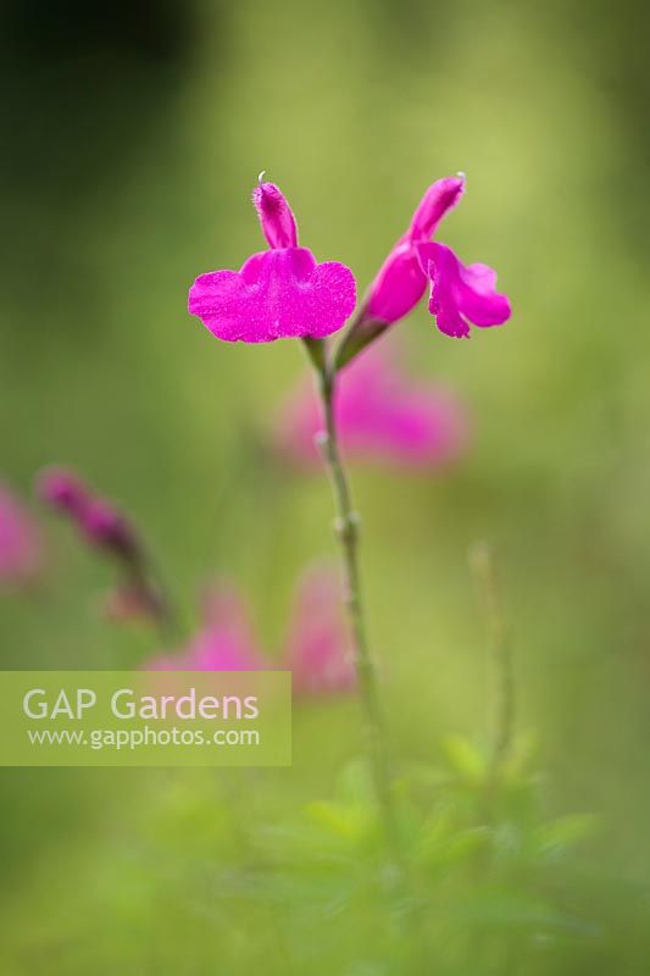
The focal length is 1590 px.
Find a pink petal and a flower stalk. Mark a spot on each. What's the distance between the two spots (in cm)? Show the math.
Pink petal: at (275, 298), depth ≈ 22.2 cm
Flower stalk: at (355, 597), depth ≈ 23.2 cm
Gap across the image ≈ 4.4 cm
Depth gap = 23.2 - 22.2 = 1.0 cm
Distance = √(gap across the image² + depth gap²) = √(4.4² + 1.0²) = 4.5 cm
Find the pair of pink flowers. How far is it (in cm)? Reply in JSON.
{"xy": [332, 284], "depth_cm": 21.8}
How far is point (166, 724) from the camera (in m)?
0.292
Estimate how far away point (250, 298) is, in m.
0.223
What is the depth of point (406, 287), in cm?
23.8
